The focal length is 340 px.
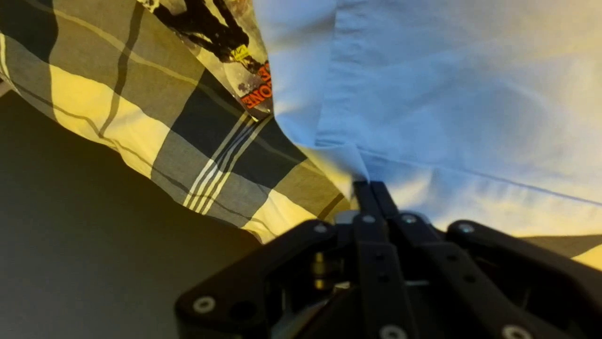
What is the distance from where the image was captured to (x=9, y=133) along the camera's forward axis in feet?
4.341

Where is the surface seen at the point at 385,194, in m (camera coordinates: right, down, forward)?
(0.036, 0.011, 0.152)

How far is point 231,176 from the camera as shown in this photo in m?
0.451

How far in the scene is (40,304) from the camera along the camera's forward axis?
1122 mm

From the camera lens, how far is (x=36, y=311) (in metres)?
1.115

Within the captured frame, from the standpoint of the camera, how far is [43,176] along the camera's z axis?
4.231 feet

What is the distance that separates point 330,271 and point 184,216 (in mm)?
1336

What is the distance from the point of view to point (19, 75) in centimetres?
44.0

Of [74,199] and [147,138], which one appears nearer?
[147,138]

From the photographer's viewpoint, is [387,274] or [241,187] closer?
[387,274]

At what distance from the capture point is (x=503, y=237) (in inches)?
4.53

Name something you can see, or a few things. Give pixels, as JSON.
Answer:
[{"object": "white sheet", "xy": [447, 93]}]

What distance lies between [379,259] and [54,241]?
1432mm

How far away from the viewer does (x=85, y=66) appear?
0.399 m

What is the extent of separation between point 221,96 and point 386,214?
28.9 cm

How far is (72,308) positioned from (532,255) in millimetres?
1379

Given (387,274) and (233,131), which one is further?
(233,131)

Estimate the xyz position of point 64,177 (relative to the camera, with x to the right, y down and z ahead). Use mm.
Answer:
(-911, 27, 1313)
